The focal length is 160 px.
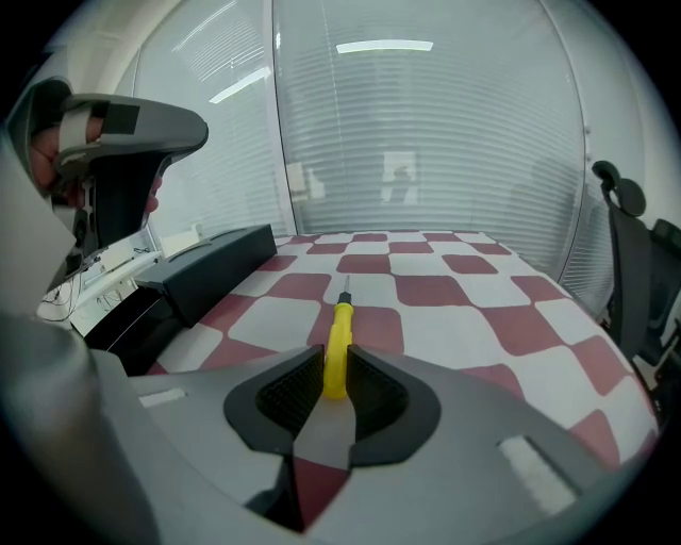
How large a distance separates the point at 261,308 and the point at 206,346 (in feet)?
0.240

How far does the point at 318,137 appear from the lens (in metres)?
0.342

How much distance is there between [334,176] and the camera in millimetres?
386

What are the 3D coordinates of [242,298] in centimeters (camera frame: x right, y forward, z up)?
(-13.4, 19.6, -3.8)

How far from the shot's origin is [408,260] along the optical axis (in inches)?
9.85

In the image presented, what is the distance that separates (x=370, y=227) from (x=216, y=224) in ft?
1.860

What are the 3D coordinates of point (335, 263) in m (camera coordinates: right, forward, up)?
(-0.009, 0.265, 0.012)

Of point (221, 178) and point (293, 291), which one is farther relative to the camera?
point (221, 178)

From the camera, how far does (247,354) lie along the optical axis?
121 millimetres

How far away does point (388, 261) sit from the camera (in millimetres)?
255

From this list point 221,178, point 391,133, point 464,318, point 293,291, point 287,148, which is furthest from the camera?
point 221,178

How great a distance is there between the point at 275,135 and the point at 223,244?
1.159ft

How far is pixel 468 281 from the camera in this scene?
182 mm

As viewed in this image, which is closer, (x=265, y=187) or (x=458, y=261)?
(x=458, y=261)

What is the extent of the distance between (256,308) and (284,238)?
11.62 inches

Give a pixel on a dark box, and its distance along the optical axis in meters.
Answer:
[213, 265], 0.182 meters

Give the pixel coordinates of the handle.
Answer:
(337,343)

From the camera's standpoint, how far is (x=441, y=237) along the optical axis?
1.091ft

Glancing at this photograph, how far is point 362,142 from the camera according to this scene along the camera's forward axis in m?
0.331
